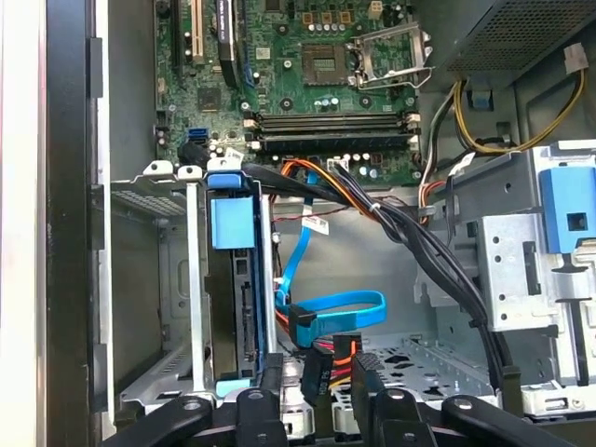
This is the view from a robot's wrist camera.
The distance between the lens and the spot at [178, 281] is 33.9 cm.
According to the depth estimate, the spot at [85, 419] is 16.4 cm from the camera.
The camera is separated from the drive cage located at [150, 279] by 30.9 cm.
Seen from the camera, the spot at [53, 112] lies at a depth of 17.5 cm.
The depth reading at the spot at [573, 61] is 28.5 cm.
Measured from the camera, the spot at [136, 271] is 27.8 cm away.
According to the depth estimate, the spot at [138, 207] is 27.0 cm from the camera.
